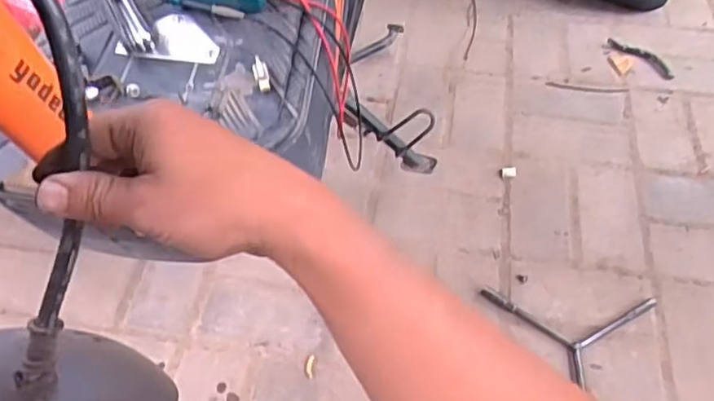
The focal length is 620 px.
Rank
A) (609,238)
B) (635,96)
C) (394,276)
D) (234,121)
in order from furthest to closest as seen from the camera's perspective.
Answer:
(635,96), (609,238), (234,121), (394,276)

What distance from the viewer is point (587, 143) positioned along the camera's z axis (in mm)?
1011

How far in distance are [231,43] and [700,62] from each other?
35.17 inches

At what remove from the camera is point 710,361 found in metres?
0.79

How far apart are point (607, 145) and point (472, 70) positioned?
27.5cm

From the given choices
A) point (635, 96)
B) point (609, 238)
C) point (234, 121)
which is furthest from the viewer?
point (635, 96)

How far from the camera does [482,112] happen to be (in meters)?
1.06

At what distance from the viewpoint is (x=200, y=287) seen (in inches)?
33.09

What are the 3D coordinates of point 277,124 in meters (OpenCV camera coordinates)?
(-0.075, -0.072, 0.586)

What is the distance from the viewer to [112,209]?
0.935 feet

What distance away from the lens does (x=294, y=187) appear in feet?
0.91

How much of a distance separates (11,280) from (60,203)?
0.67 metres

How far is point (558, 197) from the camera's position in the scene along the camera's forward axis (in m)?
0.94

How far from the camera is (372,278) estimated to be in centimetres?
26.2

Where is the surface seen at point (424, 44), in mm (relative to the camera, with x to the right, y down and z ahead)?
(128, -297, 1182)

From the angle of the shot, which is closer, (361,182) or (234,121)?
(234,121)

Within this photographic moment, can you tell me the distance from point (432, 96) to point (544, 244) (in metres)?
0.34

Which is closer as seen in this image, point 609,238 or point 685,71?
point 609,238

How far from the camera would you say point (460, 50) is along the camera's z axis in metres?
1.17

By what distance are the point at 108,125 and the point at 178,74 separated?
13.99 inches

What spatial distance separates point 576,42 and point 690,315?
572 mm

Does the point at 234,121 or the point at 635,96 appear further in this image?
the point at 635,96

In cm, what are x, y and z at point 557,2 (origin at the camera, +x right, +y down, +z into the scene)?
(40.5, -40.0, 126.0)
